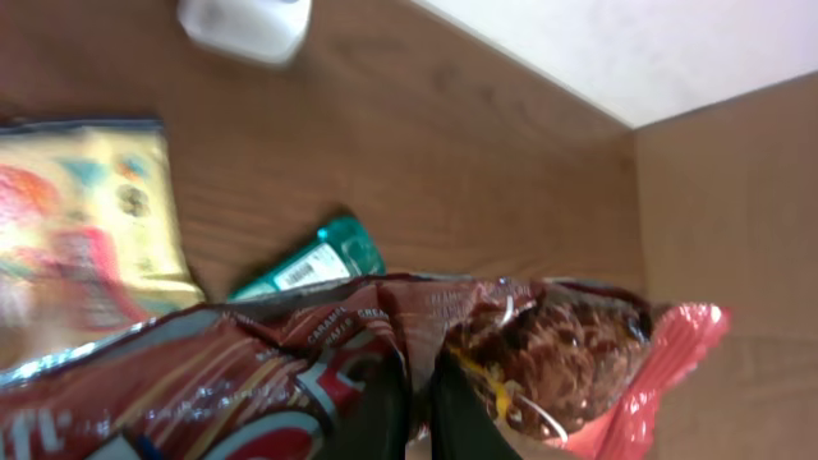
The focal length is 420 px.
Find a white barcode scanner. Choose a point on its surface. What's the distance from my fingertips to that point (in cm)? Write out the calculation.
Where the fingertips would meet: pixel (408, 377), depth ~ 9.5 cm
White barcode scanner: pixel (253, 30), depth ~ 32.8 cm
Ahead = object depth - fingertip depth = 32.8 - 9.5 = 23.3 cm
Right of the fingertips ~ -12.5 cm
Down from the fingertips ~ -19.4 cm
Straight-line distance = sqrt(ahead**2 + right**2 + down**2) = sqrt(23.3**2 + (-12.5)**2 + (-19.4)**2) = 32.8 cm
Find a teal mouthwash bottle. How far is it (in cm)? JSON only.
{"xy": [339, 256], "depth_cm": 36.0}
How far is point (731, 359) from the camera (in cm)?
69.8
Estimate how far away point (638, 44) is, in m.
0.577
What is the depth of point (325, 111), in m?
0.410
